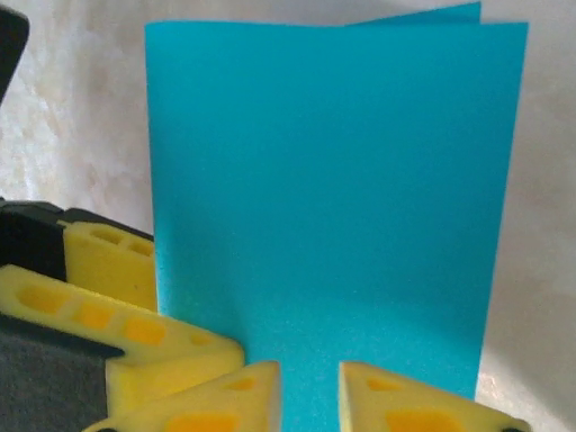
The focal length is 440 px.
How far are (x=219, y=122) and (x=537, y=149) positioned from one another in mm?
74

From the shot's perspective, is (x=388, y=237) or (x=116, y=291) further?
(x=116, y=291)

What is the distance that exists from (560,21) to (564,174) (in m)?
0.028

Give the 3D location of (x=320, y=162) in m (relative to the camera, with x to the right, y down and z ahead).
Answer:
(0.008, -0.013, 0.109)

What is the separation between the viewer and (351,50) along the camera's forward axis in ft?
0.332

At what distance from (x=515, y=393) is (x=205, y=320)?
0.082 meters

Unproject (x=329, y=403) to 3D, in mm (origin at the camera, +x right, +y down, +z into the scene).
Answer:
(11, 51, 121)

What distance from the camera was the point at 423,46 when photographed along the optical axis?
94 mm

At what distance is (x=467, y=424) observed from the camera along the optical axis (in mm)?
63

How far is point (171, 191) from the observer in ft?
0.412

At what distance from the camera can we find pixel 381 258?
0.107 meters

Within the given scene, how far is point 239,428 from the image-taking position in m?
0.066

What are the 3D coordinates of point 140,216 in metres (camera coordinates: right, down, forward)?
(-0.070, 0.000, 0.213)

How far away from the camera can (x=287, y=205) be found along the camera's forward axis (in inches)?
4.49

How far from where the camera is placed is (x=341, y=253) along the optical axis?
0.363ft

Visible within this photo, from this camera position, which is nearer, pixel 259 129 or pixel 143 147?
pixel 259 129

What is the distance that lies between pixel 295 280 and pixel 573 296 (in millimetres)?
63

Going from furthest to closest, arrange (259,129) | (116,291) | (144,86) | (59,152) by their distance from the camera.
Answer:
(59,152) > (144,86) > (116,291) > (259,129)

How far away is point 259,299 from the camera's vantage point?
12.1cm

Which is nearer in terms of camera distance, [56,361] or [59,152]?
[56,361]

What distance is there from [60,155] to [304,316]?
0.758 feet

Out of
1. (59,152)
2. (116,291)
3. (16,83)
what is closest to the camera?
(116,291)

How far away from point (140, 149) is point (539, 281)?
6.79 inches
